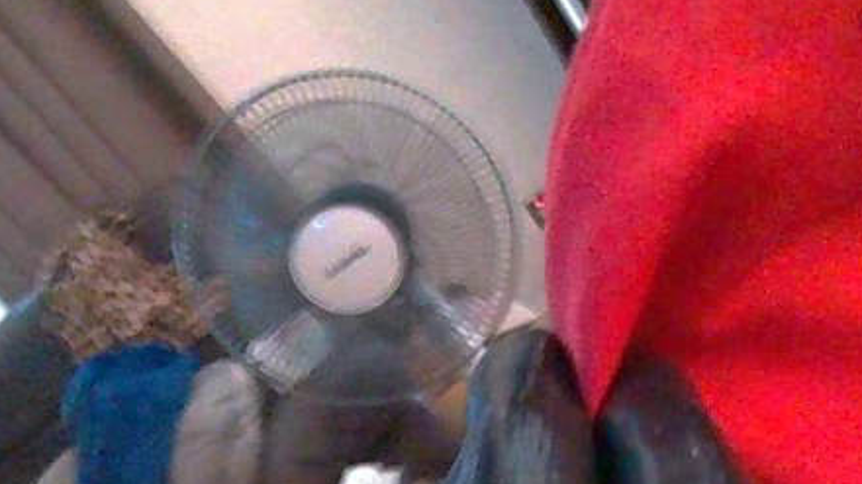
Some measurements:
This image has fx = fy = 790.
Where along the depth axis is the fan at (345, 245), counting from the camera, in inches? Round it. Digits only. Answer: 31
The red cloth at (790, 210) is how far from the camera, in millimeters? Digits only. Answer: 93
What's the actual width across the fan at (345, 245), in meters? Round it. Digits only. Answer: 0.33
